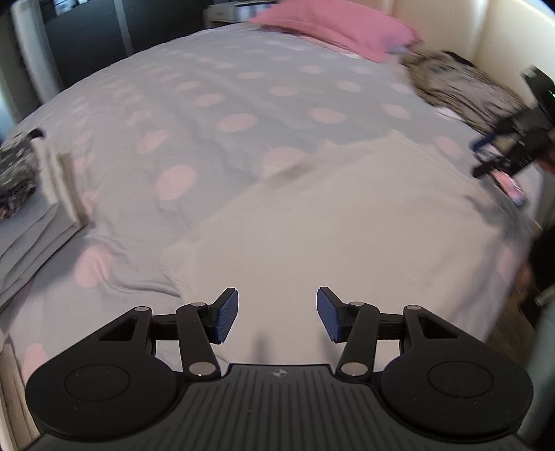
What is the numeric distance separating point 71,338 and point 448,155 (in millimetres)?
686

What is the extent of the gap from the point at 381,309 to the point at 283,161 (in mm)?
258

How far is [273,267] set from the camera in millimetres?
282

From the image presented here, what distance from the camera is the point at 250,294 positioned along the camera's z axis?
0.869 feet

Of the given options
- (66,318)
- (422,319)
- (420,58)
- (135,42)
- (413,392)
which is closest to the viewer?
(413,392)

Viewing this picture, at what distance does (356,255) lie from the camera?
0.957 feet

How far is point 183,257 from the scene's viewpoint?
291 millimetres

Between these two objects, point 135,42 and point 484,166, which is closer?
point 484,166

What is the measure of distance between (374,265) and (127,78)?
1.04 m

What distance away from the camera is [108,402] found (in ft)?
0.13

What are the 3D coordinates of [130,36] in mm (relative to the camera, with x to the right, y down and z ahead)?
(-1300, -1700, 1476)

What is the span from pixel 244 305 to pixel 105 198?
0.979ft

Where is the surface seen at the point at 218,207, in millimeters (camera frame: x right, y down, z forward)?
(-81, -32, 337)

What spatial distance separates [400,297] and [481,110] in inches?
24.38

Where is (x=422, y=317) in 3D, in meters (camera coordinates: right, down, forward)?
(0.054, 0.033, 0.084)

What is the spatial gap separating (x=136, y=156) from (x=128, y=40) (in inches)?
84.33

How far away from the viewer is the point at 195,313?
0.303 ft

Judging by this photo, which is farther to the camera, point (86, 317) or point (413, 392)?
point (86, 317)

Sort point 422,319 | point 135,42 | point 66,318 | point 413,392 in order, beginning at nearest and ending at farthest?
point 413,392 → point 422,319 → point 66,318 → point 135,42

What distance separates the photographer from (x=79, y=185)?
382 mm

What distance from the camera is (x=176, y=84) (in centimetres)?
62.3

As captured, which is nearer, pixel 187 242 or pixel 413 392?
pixel 413 392

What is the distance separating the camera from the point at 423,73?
591 millimetres
